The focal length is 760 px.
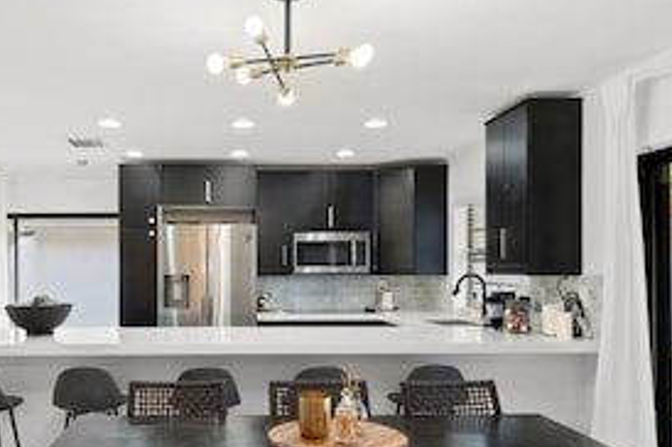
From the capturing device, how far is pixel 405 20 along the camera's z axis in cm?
348

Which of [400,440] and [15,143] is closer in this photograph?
[400,440]

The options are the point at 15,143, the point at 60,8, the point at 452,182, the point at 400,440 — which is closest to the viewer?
the point at 400,440

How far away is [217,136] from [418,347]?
246cm

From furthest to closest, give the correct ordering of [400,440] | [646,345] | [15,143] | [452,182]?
[452,182] → [15,143] → [646,345] → [400,440]

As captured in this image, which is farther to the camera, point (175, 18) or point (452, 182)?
point (452, 182)

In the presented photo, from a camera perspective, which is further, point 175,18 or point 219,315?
point 219,315

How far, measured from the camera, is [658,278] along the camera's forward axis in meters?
4.53

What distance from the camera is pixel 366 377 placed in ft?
15.8

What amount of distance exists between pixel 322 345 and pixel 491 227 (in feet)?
5.48

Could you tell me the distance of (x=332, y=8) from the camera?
3263 mm

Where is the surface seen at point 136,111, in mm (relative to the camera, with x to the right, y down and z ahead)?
(-1354, -746, 5034)

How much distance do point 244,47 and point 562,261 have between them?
2426 mm

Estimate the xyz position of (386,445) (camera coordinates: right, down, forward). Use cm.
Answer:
(15, 70, 240)

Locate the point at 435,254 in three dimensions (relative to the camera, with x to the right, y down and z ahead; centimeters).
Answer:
(90, 31, 738)

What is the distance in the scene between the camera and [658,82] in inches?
169

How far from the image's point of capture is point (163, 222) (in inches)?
275

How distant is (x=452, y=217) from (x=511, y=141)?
210 cm

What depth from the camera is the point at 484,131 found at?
612 cm

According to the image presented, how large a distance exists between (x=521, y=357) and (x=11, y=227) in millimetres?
5159

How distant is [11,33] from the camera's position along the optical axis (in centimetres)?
336

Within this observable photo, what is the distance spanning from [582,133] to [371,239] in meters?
2.92

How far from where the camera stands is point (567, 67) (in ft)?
14.4
